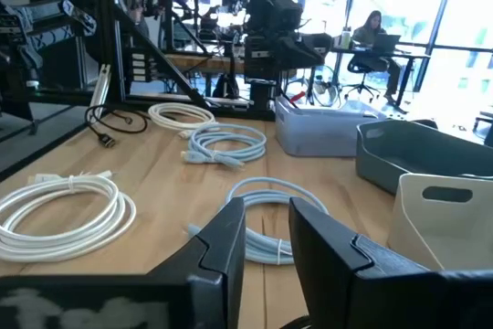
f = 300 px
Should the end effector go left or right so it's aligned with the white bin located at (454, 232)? Right
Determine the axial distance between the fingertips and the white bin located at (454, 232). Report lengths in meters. Approx. 0.205 meters
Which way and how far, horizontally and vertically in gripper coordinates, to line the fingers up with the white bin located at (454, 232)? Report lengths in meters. Right 0.239 meters, down 0.147 meters
